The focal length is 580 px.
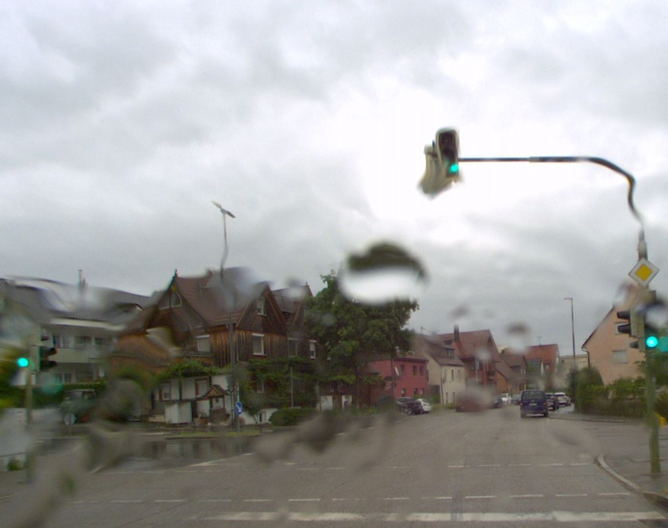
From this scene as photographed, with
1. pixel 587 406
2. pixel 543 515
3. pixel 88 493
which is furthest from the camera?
pixel 587 406

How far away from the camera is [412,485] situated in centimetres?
958

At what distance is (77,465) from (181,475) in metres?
4.16

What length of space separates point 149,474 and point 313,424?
22.3 meters

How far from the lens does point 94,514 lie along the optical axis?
323 inches

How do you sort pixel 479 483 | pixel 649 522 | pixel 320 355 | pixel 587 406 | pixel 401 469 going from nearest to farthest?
1. pixel 649 522
2. pixel 479 483
3. pixel 401 469
4. pixel 587 406
5. pixel 320 355

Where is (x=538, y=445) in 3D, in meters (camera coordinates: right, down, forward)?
(6.52, 5.53, 16.90)

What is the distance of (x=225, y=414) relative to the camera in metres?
36.0

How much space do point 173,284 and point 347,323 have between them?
11.3 metres

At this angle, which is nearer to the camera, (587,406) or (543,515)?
(543,515)

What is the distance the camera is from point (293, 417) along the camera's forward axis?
34.4m

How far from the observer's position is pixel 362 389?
4986 cm

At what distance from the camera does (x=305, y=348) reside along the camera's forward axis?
43238mm

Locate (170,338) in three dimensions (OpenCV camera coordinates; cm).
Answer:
(-1037, 501, 4031)

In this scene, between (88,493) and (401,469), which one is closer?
(88,493)

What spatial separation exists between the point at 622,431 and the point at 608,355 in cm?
3026

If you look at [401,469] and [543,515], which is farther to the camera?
[401,469]

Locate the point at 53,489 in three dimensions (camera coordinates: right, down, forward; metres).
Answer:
(-5.10, 4.13, 11.17)

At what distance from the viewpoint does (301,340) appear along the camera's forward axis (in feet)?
141

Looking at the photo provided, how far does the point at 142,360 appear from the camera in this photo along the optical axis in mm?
38153

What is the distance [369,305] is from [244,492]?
30099mm

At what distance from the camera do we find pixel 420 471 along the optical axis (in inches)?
453

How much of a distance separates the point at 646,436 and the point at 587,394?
18.4 meters
